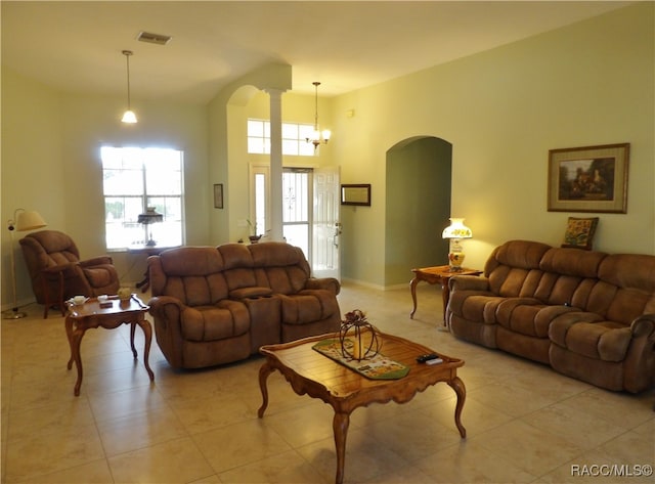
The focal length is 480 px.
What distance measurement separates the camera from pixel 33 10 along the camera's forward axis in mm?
4223

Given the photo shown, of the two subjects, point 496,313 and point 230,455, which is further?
point 496,313

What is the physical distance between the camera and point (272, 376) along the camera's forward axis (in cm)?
402

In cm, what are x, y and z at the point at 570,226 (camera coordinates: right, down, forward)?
(244, -15, 478)

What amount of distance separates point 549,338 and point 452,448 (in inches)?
67.5

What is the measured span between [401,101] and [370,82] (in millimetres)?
660

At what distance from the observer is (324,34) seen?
4918 millimetres

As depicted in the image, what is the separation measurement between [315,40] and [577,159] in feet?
9.76

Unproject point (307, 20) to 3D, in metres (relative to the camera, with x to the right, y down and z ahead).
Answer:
(-0.19, -2.10, 4.54)

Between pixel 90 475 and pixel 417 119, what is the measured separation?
5655 mm

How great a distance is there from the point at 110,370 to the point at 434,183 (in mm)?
5586

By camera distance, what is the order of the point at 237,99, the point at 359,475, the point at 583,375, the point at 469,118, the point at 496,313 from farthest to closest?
1. the point at 237,99
2. the point at 469,118
3. the point at 496,313
4. the point at 583,375
5. the point at 359,475

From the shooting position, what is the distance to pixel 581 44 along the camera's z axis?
469 centimetres

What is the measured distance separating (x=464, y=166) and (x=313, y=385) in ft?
13.8

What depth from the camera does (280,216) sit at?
20.4ft

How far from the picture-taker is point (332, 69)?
638 centimetres

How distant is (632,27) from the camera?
4297 millimetres

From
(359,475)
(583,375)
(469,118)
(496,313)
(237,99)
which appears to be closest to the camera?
(359,475)

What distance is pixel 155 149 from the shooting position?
7961mm

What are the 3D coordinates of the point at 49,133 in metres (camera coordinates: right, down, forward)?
(-4.06, -1.59, 6.96)

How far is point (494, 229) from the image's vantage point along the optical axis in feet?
18.7

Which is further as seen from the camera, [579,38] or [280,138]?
[280,138]

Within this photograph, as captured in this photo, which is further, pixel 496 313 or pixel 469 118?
pixel 469 118
